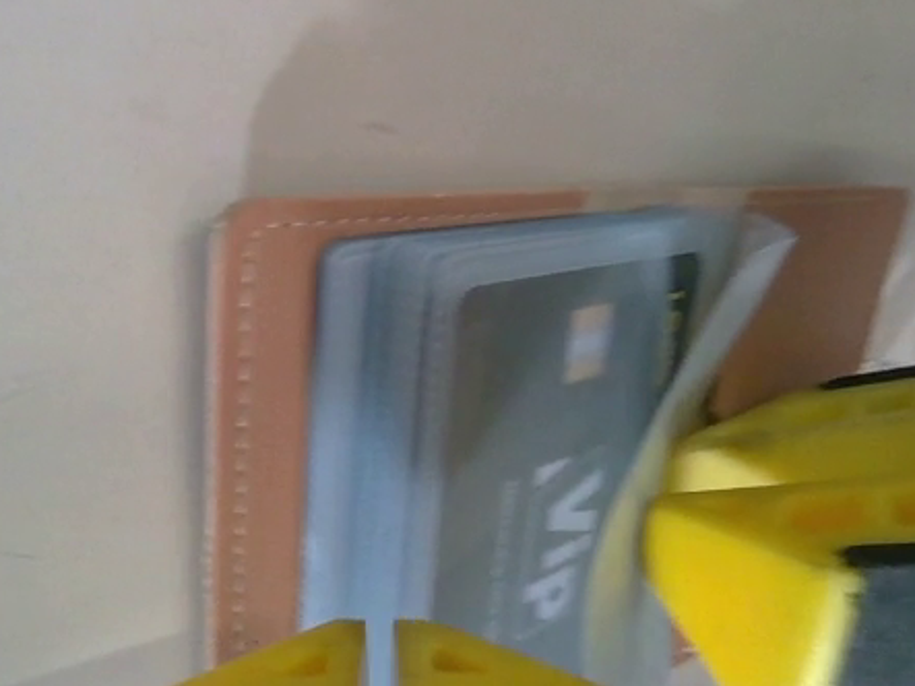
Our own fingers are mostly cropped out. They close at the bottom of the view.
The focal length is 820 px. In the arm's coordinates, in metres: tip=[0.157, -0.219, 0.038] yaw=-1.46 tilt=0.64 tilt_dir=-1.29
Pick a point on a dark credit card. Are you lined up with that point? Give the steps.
Dark credit card: at (531, 463)
Going straight down, the gripper lands at: (314, 599)
Offset right in the image ≈ 0.032 m
Offset up in the image ≈ 0.011 m
Image right, in the arm's axes = (cos(yaw), sin(yaw)) = (cos(-1.46), sin(-1.46)) = (0.111, -0.994)
Image up, in the arm's axes = (-sin(yaw), cos(yaw)) = (0.994, 0.111)
Move = offset right × image right + offset up × image up = 0.032 × (0.111, -0.994) + 0.011 × (0.994, 0.111) = (0.014, -0.031) m
Goal = tip + move = (0.157, -0.219) + (0.014, -0.031) = (0.171, -0.250) m
Distance to move = √(0.014² + (-0.031)²) = 0.034 m
Lined up (within 0.02 m)? 0.034 ≥ 0.02, so no
